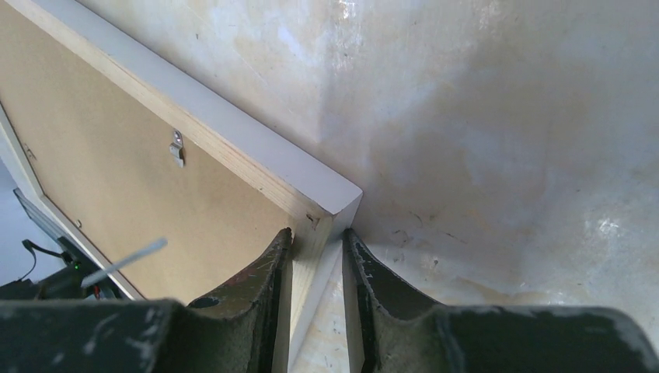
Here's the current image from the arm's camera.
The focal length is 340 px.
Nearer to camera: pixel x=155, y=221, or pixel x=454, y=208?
pixel x=454, y=208
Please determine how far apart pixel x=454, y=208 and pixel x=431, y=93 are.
0.04m
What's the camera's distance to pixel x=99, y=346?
0.03m
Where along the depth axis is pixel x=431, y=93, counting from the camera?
0.10m
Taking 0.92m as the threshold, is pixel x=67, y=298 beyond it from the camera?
no
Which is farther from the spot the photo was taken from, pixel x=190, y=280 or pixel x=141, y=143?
pixel x=190, y=280
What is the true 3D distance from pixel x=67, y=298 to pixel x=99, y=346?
0.66m
